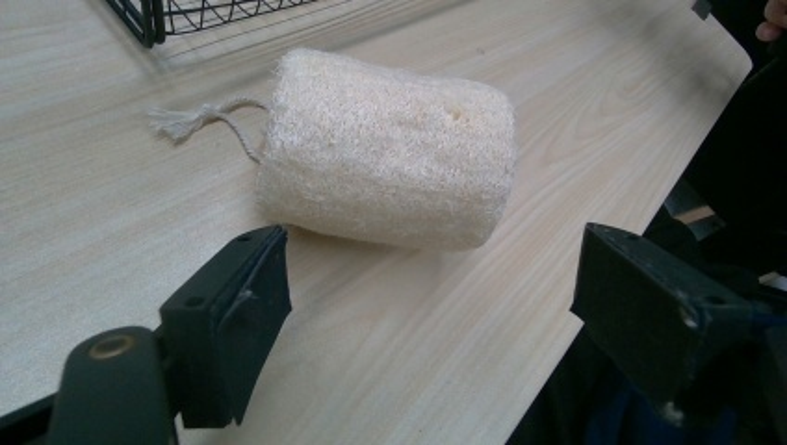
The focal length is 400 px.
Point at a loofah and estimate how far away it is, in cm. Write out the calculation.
Location: (387, 156)
Edge pixels: (266, 131), (512, 179)
Apparent size = √((512 - 266)² + (179 - 131)²) = 251 px
True size ≈ 8.0 cm
Depth = focal length × true size / apparent size = 400 × 8.0 / 251 = 12.7 cm
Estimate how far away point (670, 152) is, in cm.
29.9
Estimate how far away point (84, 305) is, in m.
0.122
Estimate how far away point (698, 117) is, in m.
0.343
